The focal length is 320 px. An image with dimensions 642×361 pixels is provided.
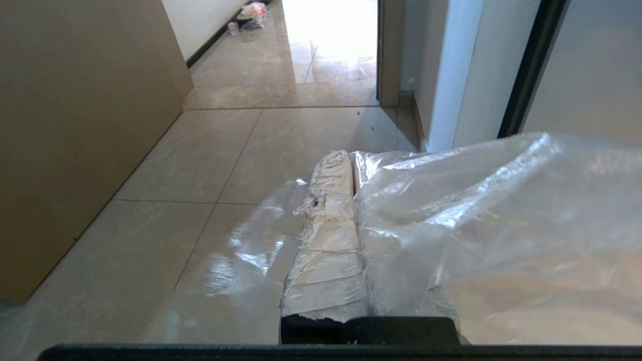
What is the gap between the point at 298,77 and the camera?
1744 millimetres

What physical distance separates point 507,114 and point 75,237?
1250mm

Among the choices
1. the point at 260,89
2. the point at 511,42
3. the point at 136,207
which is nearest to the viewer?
the point at 511,42

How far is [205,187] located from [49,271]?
19.38 inches

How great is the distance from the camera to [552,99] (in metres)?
0.632

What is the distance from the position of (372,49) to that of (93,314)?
180.6 cm

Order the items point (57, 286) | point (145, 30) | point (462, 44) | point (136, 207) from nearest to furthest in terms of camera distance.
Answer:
point (462, 44)
point (57, 286)
point (136, 207)
point (145, 30)

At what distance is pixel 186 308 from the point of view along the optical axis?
2.684ft

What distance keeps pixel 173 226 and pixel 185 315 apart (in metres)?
0.323

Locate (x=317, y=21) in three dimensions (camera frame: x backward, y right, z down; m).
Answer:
(-2.429, -0.032, -1.199)

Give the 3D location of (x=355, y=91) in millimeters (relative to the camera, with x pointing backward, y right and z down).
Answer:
(-1582, 164, -439)

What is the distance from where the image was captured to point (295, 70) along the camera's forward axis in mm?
1815

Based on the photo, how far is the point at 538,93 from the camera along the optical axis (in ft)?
2.087

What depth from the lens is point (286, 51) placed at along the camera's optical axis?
2036 millimetres

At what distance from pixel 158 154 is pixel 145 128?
0.389 ft

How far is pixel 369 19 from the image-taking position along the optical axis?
7.692ft

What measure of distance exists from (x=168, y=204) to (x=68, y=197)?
0.916ft

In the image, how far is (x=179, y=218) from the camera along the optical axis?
105.1 centimetres

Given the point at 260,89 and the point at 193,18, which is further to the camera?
the point at 193,18

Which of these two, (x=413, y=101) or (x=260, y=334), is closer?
(x=260, y=334)

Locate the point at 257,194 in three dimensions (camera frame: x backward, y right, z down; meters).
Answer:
(-1.101, -0.219, 0.044)

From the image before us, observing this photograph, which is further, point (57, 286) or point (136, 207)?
point (136, 207)

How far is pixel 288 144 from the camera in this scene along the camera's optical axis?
1.301 metres
